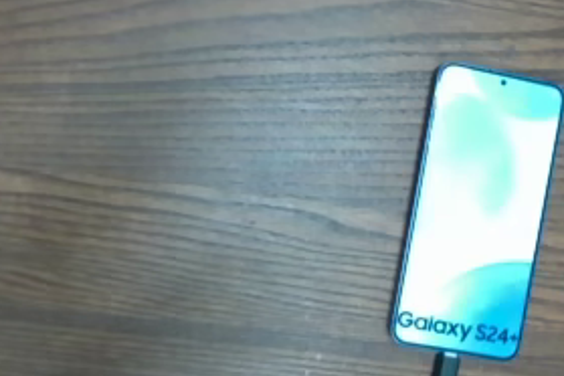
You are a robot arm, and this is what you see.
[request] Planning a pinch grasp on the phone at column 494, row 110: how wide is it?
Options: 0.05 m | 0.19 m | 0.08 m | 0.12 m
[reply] 0.08 m
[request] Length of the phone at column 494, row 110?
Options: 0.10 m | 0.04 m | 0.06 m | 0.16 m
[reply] 0.16 m
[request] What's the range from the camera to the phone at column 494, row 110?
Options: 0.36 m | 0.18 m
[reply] 0.36 m
